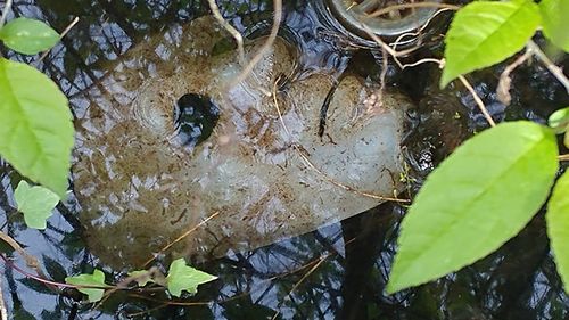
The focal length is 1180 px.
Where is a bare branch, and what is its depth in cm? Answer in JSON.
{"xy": [181, 237], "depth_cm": 89.8}
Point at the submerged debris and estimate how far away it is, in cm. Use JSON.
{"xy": [234, 156], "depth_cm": 90.6}
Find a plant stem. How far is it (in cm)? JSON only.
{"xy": [478, 100], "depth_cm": 70.6}
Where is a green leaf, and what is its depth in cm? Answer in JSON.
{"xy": [476, 200], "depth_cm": 55.9}
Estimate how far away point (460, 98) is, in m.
0.909
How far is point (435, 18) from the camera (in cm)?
90.1
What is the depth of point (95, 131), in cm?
89.9
